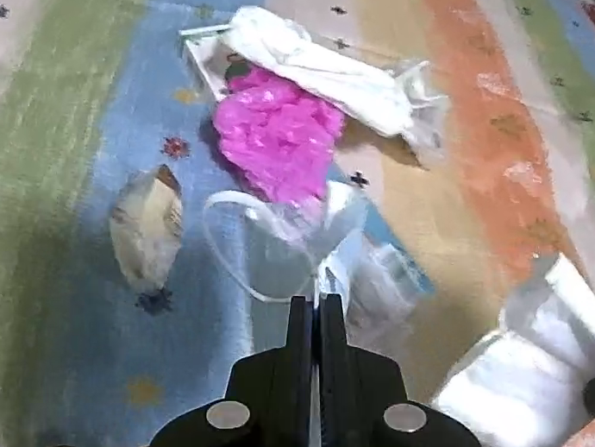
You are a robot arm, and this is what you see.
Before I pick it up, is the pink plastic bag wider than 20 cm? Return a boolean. False
